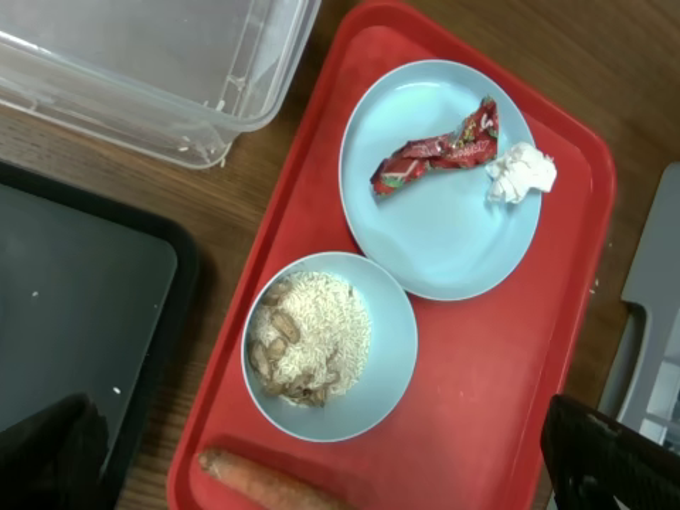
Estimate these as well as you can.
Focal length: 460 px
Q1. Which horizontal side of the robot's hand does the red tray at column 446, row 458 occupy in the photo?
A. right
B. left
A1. A. right

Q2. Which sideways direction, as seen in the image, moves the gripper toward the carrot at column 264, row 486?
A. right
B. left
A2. B. left

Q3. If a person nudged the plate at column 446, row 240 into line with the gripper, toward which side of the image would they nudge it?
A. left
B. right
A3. A. left

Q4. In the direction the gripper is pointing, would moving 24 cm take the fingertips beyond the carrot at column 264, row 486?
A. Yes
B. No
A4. A. Yes

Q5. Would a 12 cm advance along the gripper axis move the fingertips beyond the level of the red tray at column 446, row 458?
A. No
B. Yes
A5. A. No

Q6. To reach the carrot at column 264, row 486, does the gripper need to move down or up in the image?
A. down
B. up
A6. A. down

